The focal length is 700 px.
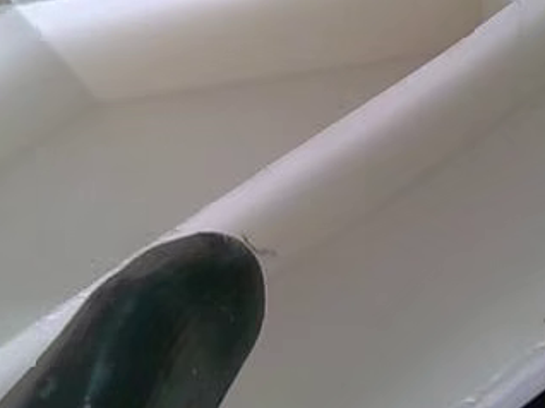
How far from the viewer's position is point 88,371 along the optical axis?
6.5cm

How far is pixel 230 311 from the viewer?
0.291 ft

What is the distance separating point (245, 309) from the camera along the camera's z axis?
94mm

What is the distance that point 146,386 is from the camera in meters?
0.066

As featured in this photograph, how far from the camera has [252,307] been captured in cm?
9.8

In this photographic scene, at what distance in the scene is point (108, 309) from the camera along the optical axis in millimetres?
74

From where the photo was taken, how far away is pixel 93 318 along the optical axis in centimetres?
7.4

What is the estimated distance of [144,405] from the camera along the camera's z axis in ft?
0.214
